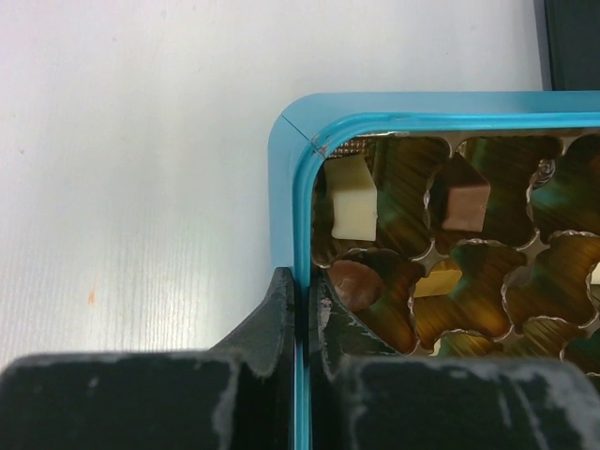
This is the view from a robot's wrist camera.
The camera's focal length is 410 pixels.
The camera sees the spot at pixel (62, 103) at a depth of 26.5cm.
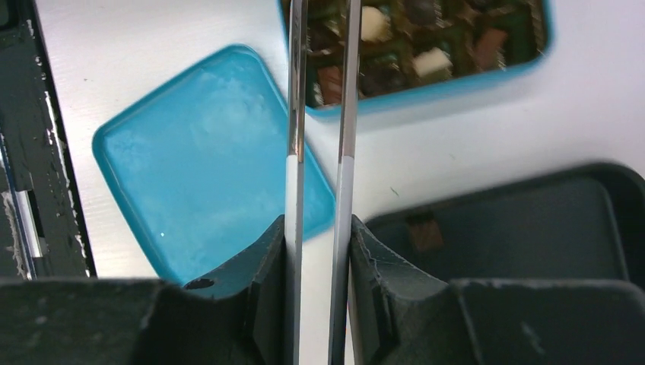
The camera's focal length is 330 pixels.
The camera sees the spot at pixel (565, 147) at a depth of 27.6cm.
